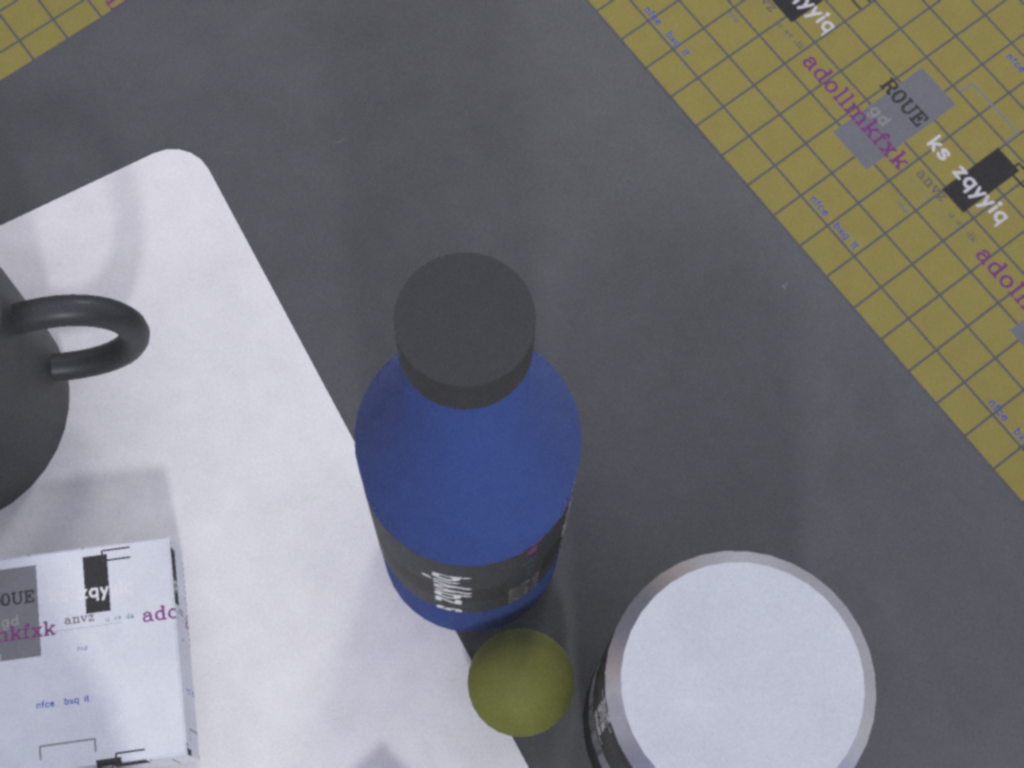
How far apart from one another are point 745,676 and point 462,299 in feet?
0.514

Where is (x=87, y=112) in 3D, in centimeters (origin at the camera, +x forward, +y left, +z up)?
(61.8, 15.7, 10.1)

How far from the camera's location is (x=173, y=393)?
0.586 metres

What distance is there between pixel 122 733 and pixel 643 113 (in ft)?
0.947

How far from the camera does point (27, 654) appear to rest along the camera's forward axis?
20.97 inches

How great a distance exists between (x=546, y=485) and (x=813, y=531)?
0.593 ft

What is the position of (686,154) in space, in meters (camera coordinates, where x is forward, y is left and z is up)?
(0.618, -0.065, 0.085)

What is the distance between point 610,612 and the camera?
566 millimetres

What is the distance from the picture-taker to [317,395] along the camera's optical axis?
1.925 ft

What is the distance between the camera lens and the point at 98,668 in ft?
1.744

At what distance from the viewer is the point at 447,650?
0.561 m

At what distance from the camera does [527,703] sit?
524mm

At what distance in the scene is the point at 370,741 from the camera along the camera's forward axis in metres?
0.551

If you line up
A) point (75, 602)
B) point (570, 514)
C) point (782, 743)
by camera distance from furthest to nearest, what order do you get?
point (570, 514) > point (75, 602) > point (782, 743)

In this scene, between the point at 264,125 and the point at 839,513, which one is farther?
the point at 264,125

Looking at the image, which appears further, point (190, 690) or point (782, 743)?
point (190, 690)

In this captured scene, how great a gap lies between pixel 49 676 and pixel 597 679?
6.96 inches
